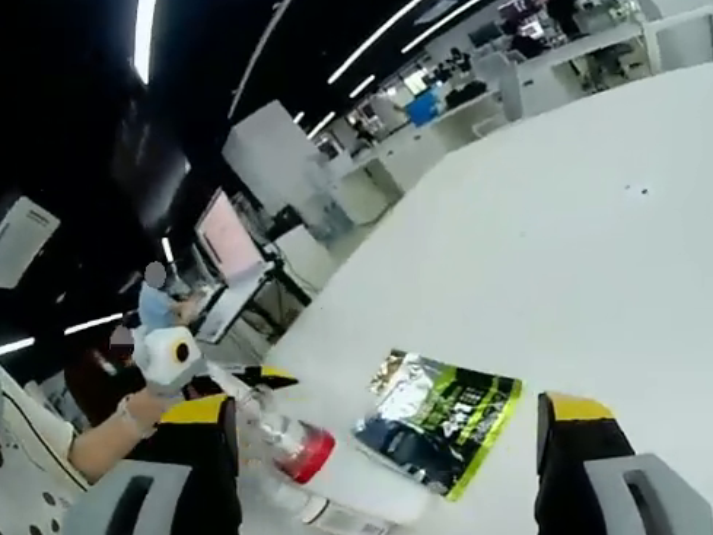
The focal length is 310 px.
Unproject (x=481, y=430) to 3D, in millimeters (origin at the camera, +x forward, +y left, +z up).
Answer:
(214, -100, -136)

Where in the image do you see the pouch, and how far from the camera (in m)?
(442,419), 0.251 m

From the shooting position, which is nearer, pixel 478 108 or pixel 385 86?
pixel 478 108

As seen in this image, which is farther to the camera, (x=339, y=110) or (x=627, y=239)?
(x=339, y=110)

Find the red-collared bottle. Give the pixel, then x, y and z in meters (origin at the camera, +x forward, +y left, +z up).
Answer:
(301, 454), at (0.145, 0.032, -0.102)

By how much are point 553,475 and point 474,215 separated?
53.4cm

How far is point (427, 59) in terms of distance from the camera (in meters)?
4.211

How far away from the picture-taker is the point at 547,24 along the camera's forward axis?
2.641m

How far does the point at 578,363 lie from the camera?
0.640 feet

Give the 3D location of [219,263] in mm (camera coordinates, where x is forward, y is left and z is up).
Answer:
(976, 466, 13)

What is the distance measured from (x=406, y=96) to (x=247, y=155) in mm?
2767

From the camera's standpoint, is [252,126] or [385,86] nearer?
[252,126]

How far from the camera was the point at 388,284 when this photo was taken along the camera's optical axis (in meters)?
0.562

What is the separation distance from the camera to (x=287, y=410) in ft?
1.468

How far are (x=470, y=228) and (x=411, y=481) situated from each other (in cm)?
42.1

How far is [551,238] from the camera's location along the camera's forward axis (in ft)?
1.102

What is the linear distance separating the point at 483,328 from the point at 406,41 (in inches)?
213.07

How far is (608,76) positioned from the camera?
1802 millimetres

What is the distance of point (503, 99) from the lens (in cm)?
168.2
